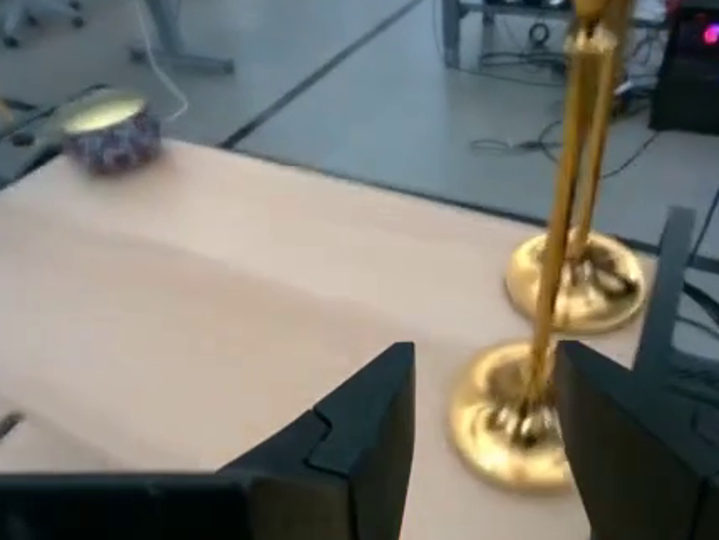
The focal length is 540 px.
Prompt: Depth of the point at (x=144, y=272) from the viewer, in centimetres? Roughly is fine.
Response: 30 centimetres.

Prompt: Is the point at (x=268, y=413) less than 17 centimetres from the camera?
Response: No.

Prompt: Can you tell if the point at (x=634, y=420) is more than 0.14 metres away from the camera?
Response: No.

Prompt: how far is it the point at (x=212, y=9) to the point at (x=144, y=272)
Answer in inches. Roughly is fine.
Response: 148 inches.

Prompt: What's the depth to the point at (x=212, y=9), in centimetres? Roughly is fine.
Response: 359 centimetres.

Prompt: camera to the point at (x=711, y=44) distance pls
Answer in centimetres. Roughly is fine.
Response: 183 centimetres.

